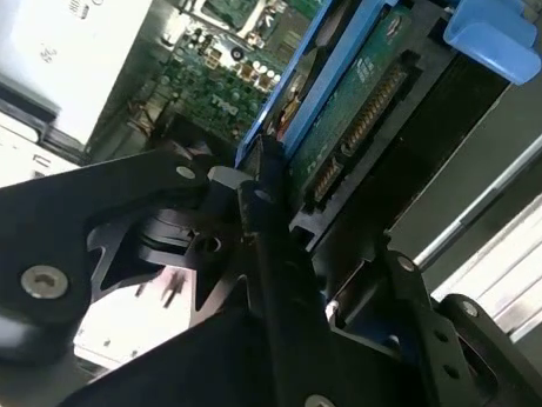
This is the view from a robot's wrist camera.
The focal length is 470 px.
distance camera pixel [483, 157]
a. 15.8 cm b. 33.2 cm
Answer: b.
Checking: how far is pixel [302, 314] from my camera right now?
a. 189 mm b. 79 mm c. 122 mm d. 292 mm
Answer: b.
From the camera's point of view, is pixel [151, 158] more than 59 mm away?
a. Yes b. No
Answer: a.
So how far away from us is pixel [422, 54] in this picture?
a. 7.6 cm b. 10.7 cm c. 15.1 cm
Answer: b.
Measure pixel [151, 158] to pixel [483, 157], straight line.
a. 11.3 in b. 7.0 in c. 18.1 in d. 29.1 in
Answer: a.
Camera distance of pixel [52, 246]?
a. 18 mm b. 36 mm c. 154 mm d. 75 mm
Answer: d.
